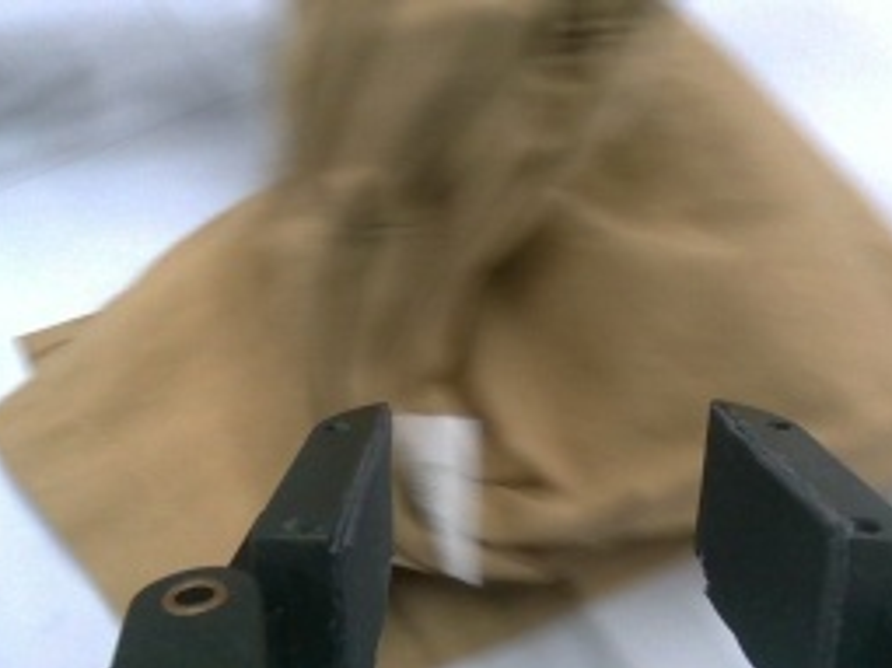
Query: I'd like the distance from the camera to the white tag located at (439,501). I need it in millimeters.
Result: 144 millimeters.
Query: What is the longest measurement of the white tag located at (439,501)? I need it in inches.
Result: 1.2 inches.
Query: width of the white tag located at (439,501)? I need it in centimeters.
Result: 1.3 centimeters.
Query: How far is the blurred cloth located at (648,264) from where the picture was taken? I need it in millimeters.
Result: 159 millimeters.
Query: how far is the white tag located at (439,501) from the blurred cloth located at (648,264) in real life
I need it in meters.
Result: 0.066 meters.
